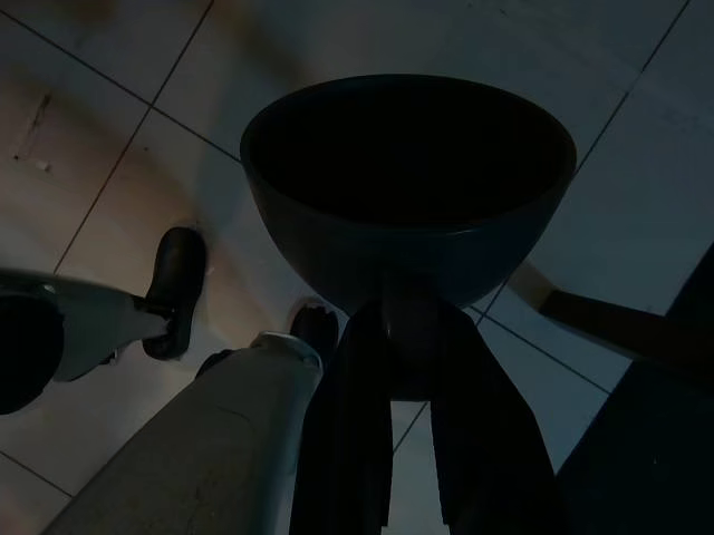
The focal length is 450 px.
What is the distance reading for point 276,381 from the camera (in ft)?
0.790

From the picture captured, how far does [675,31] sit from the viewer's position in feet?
2.038

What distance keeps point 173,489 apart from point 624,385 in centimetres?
64.8

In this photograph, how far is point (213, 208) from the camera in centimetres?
62.4

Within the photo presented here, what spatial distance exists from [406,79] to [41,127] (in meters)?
0.657

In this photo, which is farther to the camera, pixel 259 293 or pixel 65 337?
pixel 259 293

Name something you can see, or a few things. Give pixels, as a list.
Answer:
- black bowl (409, 180)

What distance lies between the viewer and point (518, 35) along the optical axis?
24.31 inches

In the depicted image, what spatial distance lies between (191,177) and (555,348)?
0.552 meters

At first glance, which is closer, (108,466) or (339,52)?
(108,466)

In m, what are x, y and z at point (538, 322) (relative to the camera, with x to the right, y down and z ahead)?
(0.246, 0.087, 0.611)

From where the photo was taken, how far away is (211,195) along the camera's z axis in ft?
2.050

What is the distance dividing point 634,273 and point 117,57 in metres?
0.775

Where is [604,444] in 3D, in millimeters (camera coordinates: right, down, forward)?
(336, 253, 608)

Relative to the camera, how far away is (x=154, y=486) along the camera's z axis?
0.144 m

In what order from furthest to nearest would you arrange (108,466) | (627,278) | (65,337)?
(627,278) > (65,337) > (108,466)

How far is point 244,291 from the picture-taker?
0.621 metres

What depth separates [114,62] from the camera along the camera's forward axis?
62.9cm
